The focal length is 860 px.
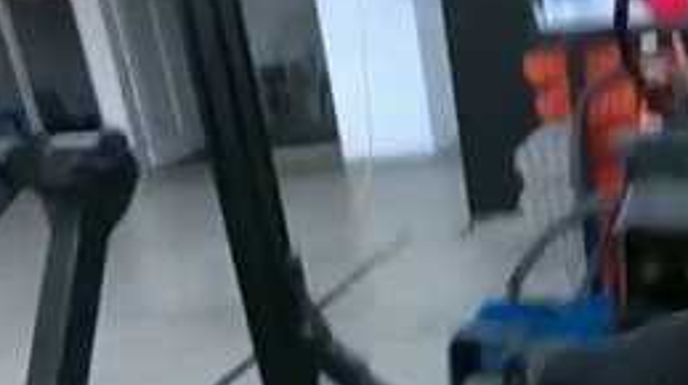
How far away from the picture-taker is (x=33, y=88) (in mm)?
5427

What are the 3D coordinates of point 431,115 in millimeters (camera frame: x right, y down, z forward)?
(529, -451, 5173)

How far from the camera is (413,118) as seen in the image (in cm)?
519.8

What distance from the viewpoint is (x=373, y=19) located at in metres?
5.163

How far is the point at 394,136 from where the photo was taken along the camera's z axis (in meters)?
5.230

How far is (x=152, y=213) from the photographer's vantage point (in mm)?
5620

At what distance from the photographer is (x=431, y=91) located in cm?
516.3

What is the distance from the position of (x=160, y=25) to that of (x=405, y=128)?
57.62 inches

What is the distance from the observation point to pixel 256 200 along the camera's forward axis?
0.648 meters

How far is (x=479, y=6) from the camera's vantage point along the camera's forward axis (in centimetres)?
451.6

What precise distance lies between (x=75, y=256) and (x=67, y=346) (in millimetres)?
77

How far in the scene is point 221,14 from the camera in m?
0.634

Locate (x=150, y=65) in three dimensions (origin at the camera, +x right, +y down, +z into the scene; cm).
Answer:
(-104.7, -69.9, 536.1)

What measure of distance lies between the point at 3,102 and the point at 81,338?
196.05 inches

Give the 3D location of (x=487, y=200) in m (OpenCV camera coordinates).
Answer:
(0.781, 0.039, 4.674)
